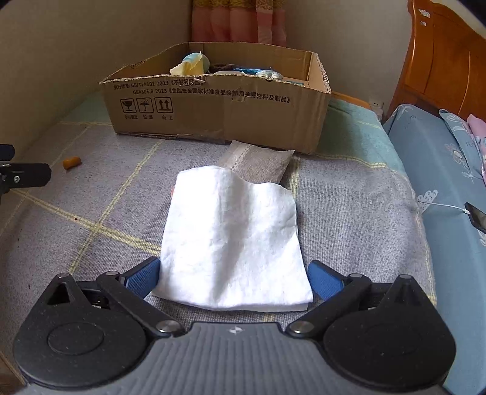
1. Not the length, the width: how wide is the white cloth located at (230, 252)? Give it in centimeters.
around 8.8 cm
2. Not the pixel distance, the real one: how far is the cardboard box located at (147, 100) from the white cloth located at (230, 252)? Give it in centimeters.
around 18.5 cm
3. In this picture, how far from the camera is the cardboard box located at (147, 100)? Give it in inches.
around 8.2 in
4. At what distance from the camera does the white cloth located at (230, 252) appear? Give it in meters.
around 0.129 m
